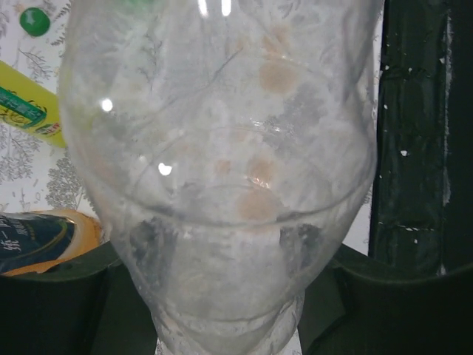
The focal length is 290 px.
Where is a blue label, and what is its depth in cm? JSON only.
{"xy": [33, 238], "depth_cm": 20.4}
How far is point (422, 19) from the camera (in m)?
0.318
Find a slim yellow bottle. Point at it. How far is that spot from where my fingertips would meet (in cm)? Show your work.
Where the fingertips would meet: at (228, 215), depth ≈ 14.9 cm
Slim yellow bottle: at (28, 106), depth ≈ 23.6 cm
Forward = object depth − fingertip depth = 23.6 − 14.9 = 8.7 cm
Right of the fingertips ≈ -16.5 cm
Down from the fingertips ≈ -7.8 cm
Total distance = √(forward² + right² + down²) = √(8.7² + (-16.5)² + (-7.8)²) = 20.2 cm
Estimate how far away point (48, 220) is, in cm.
23.1
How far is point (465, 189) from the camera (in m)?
0.287
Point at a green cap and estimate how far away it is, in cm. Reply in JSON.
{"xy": [35, 22], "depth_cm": 32.7}
